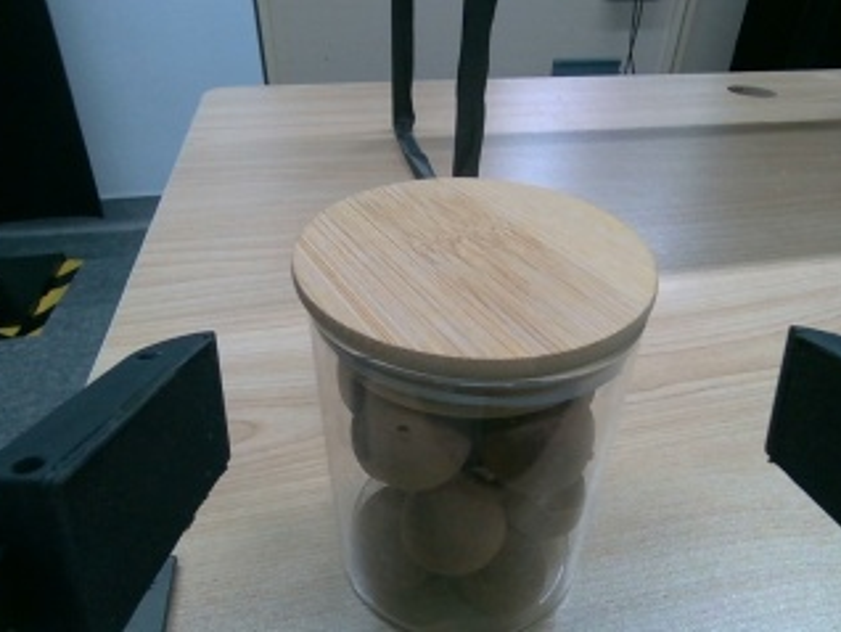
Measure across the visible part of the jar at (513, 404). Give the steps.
Physical size ≈ 5.6 cm
Opposite edges: (321, 404), (620, 404)
Size in the image = 620 - 321 = 299 px
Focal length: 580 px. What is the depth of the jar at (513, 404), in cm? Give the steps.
Depth = focal length × physical size / size in the image = 580 × 5.6 / 299 = 10.9 cm
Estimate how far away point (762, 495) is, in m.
0.162
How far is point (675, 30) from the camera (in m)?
1.687
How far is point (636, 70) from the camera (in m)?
1.731
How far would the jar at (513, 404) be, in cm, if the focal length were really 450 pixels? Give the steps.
Depth = focal length × physical size / size in the image = 450 × 5.6 / 299 = 8.4 cm
